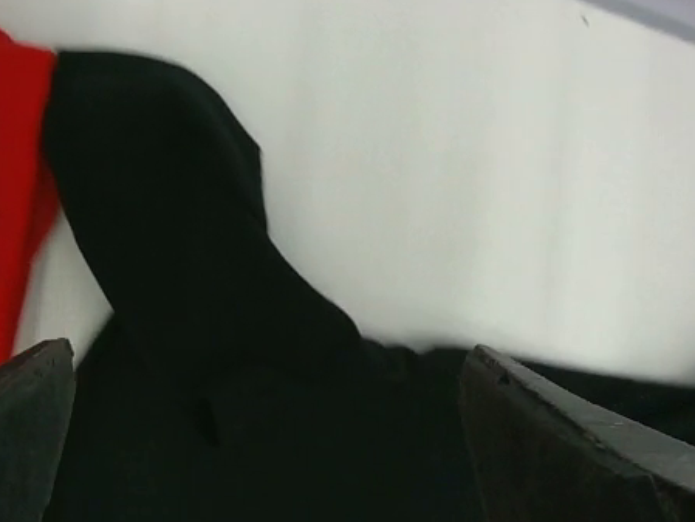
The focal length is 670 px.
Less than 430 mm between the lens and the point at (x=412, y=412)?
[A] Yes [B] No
A

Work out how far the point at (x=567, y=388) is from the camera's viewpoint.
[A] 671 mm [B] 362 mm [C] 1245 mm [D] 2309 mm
B

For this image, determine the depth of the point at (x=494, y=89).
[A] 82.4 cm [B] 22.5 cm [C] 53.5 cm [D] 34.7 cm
D

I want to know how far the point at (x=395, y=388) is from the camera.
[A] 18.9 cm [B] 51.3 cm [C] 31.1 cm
C

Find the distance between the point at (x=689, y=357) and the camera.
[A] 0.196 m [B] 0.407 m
B

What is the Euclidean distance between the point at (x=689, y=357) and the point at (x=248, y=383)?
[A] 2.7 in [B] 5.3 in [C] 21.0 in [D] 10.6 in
D

